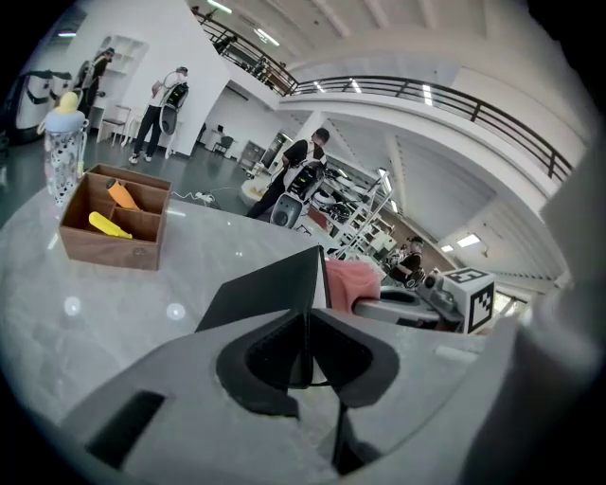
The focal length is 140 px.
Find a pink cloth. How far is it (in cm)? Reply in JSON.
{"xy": [352, 280], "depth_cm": 15.3}
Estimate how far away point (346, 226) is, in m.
2.057
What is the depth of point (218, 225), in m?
0.423
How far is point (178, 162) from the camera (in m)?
2.119
